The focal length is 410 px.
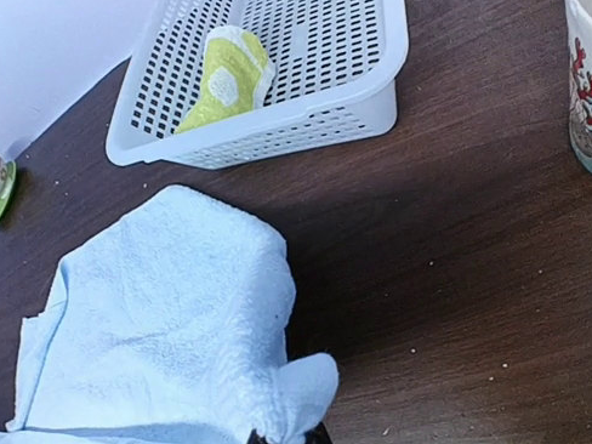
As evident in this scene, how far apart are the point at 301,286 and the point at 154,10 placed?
12.95 inches

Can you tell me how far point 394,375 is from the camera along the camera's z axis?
0.256 m

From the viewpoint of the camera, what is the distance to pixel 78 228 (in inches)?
19.88

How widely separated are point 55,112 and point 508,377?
0.844m

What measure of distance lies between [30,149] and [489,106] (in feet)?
2.668

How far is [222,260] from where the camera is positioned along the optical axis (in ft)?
1.115

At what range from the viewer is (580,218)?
0.227 metres

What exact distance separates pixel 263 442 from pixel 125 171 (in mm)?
471

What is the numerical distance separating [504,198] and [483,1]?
19.5cm

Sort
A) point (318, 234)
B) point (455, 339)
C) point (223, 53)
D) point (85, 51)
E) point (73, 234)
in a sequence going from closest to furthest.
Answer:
point (455, 339), point (318, 234), point (223, 53), point (73, 234), point (85, 51)

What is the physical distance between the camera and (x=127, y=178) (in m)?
0.478

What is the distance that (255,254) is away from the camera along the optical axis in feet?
1.009

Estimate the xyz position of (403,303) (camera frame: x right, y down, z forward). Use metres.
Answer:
(0.073, 0.056, 0.271)

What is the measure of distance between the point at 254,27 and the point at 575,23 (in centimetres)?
38.0

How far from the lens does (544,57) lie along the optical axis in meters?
0.270

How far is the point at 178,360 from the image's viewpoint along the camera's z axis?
331 millimetres

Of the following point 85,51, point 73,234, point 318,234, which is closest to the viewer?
point 318,234

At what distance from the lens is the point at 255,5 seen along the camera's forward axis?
0.465 meters

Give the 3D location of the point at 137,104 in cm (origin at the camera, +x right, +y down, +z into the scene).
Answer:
(-14.8, -11.0, 35.7)

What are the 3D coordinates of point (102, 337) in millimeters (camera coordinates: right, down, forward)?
(-207, 125, 398)

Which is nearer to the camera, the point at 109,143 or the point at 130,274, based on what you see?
the point at 109,143

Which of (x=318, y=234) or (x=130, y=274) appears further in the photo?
(x=130, y=274)

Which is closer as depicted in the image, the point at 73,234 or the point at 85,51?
the point at 73,234
